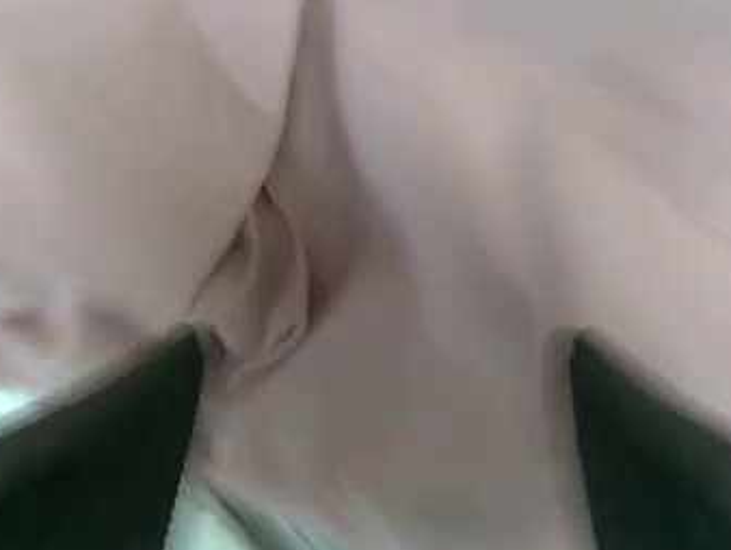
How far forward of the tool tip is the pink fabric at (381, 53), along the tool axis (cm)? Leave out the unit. 9.8
